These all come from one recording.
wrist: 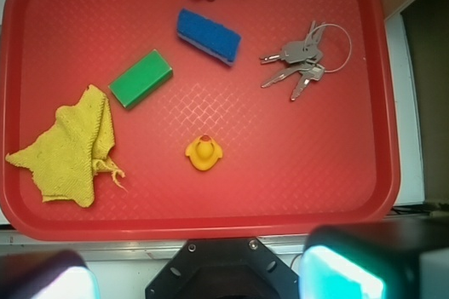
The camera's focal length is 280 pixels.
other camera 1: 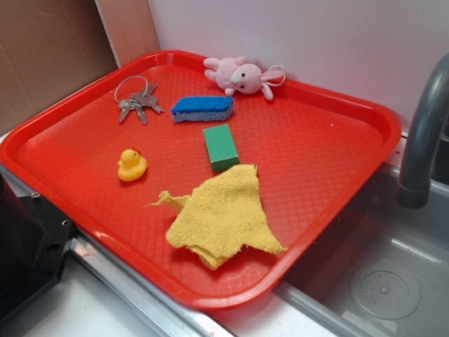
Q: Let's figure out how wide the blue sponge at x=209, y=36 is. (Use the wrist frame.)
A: about 31 mm
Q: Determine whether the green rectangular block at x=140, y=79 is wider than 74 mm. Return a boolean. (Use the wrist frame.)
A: false
